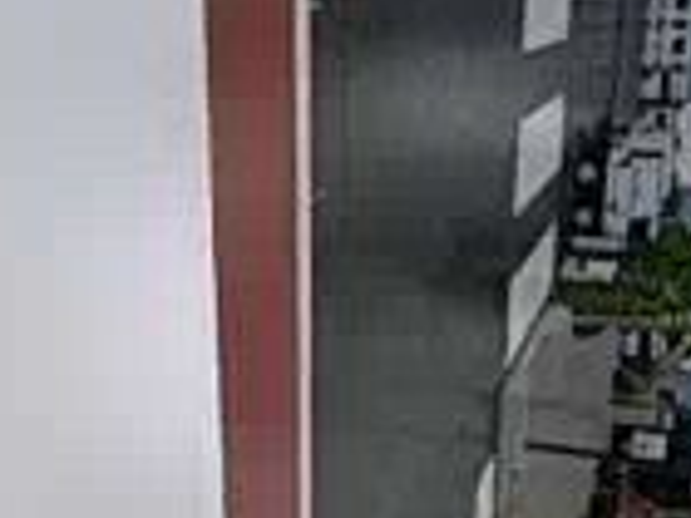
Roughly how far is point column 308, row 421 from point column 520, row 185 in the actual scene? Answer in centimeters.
370.1 centimeters
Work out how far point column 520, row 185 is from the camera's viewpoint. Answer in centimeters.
670.8 centimeters
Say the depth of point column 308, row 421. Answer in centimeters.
330.4 centimeters
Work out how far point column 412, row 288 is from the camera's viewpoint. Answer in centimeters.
440.2 centimeters
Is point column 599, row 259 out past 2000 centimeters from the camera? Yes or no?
no
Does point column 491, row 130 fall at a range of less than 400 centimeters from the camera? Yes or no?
no
